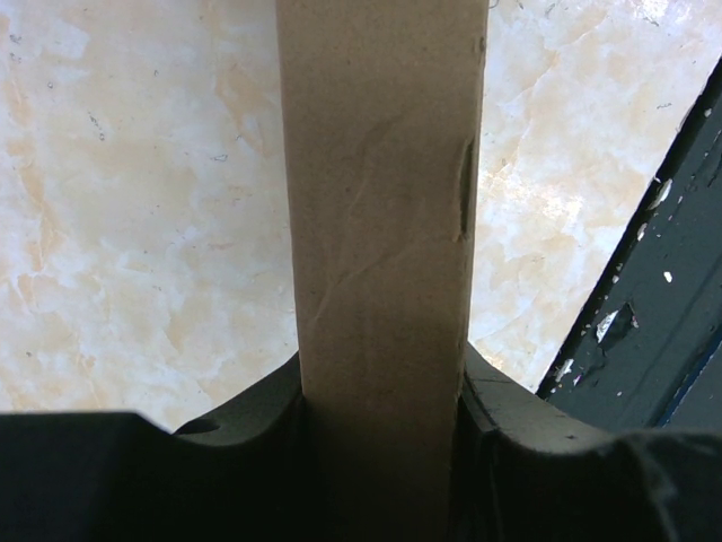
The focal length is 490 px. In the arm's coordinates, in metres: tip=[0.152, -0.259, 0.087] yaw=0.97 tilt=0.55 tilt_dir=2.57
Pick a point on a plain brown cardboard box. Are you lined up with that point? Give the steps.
Plain brown cardboard box: pixel (381, 59)
Where the gripper would land: (388, 334)
Offset right in the picture ~ 0.000 m
Offset up in the picture ~ 0.071 m
Picture right, in the arm's axes = (cos(yaw), sin(yaw)) = (cos(0.97), sin(0.97)) = (0.565, 0.825)
Picture up, in the arm's axes = (-sin(yaw), cos(yaw)) = (-0.825, 0.565)
Move = offset right * picture right + offset up * picture up = 0.000 * (0.565, 0.825) + 0.071 * (-0.825, 0.565) = (-0.059, 0.040) m
Target = tip + move = (0.152, -0.259) + (-0.059, 0.040) = (0.093, -0.219) m
Distance to move = sqrt((-0.059)**2 + 0.040**2) = 0.071 m
Lined up (within 0.02 m)? 0.071 >= 0.02, so no
